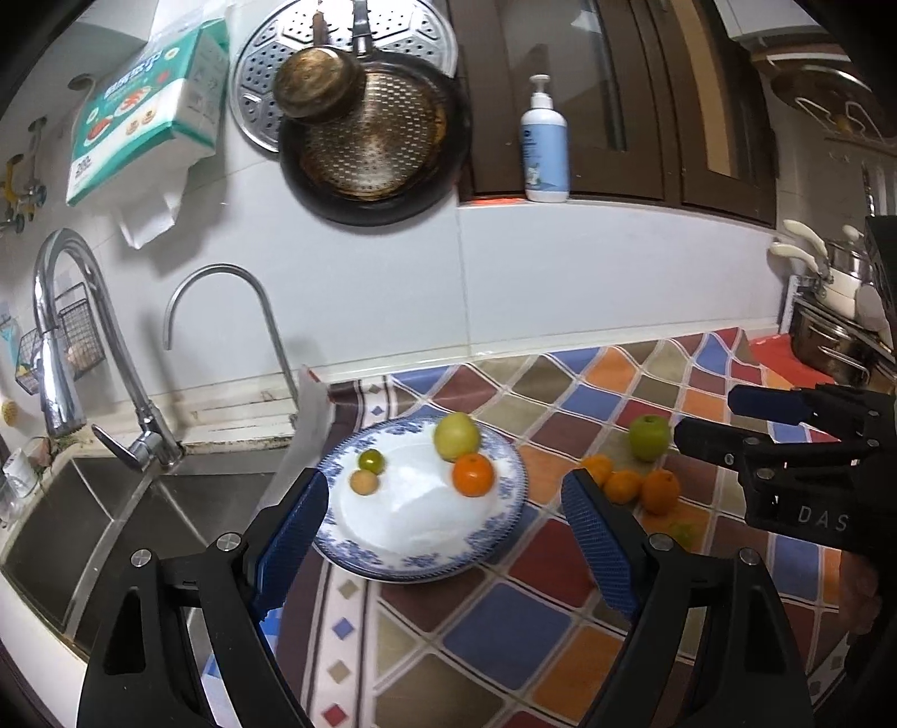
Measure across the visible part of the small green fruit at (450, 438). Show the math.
Real span ~ 4.6 cm
Edge pixels: (434, 445), (477, 427)
Apparent span = sqrt((477 - 434)**2 + (445 - 427)**2) = 47 px
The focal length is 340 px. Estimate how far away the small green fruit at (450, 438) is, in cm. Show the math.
Depth = focal length * real span / apparent span = 340 * 4.6 / 47 = 33.3 cm
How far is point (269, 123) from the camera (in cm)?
29.4
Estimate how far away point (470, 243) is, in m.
0.407
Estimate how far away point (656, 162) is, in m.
0.410
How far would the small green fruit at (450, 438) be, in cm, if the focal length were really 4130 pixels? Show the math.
Depth = focal length * real span / apparent span = 4130 * 4.6 / 47 = 404.2 cm
